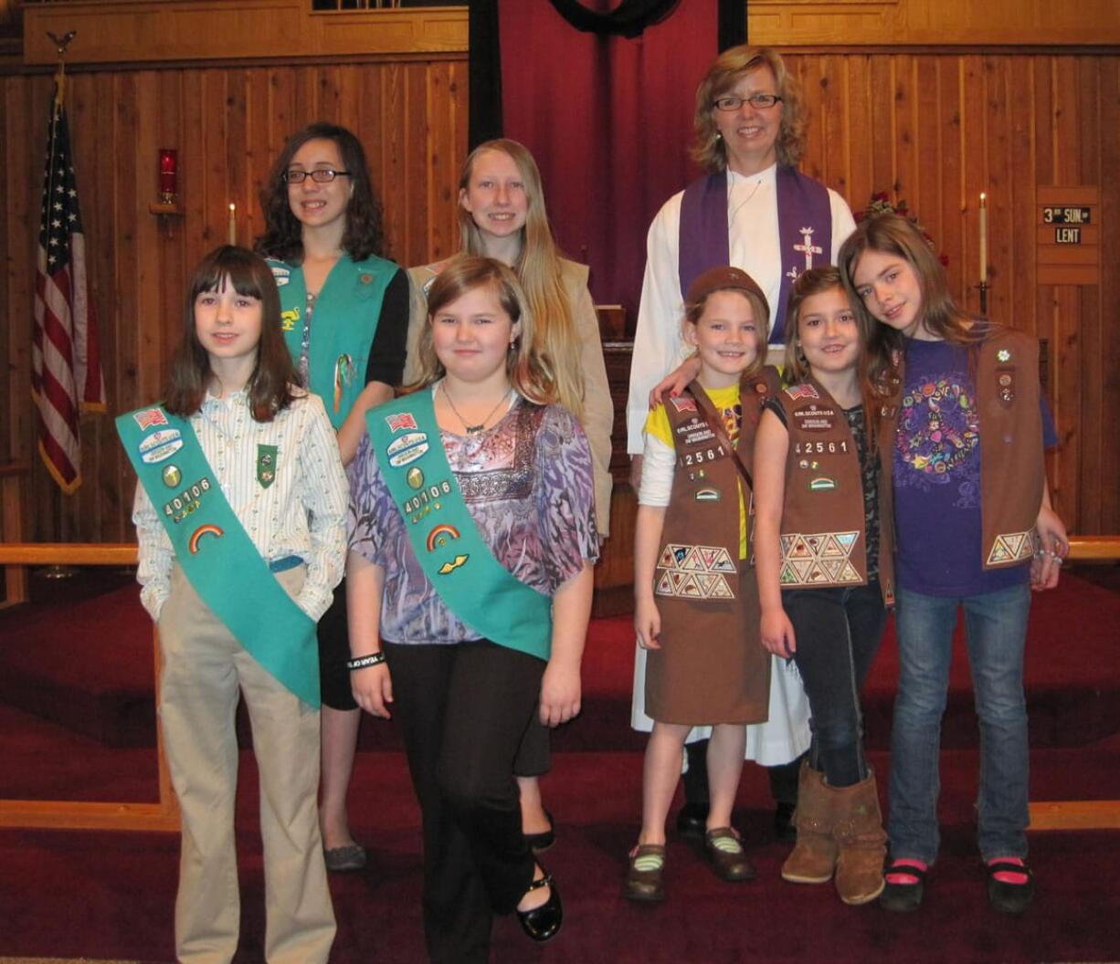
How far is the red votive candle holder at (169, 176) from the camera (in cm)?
652.3
